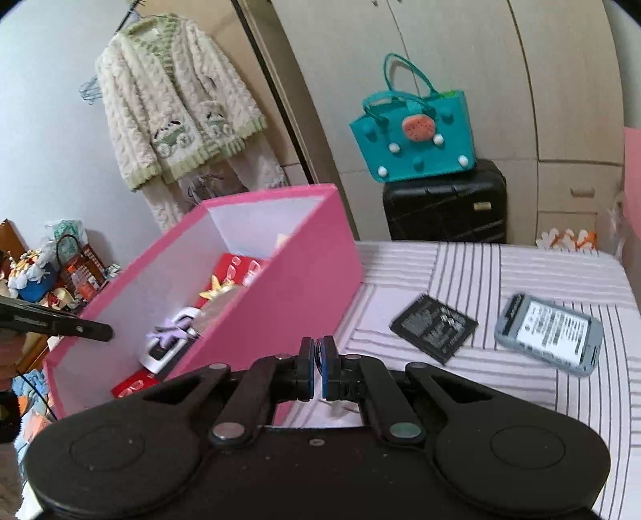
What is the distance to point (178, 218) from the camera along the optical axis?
3.319 ft

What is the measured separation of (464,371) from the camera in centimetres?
20.3

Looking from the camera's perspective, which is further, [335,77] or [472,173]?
[335,77]

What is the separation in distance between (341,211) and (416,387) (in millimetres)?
213

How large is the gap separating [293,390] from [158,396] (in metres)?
0.04

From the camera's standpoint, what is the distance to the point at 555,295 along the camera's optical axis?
21.5 cm

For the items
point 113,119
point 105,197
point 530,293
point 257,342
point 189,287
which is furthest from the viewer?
point 105,197

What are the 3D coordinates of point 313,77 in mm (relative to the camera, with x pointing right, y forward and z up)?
(-10, 837, 673)

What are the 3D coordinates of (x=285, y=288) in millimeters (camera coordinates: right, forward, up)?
(-22, 215, -8)

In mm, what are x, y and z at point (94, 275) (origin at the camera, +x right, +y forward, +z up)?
(-972, 1047, 8)

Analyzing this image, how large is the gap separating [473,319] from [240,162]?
1.20 m

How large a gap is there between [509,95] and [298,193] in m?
0.81

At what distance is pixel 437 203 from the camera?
2.439 ft

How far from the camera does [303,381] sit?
0.299 feet

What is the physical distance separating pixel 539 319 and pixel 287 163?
4.086 feet

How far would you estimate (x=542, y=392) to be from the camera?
0.16 meters

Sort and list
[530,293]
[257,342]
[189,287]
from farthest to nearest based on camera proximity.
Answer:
[189,287], [530,293], [257,342]

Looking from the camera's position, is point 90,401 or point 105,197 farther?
point 105,197

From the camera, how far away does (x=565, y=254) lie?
0.797 feet

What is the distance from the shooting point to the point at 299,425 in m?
0.22

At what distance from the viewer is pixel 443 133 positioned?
0.66 meters

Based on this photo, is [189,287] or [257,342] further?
[189,287]

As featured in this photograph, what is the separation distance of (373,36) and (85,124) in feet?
4.65
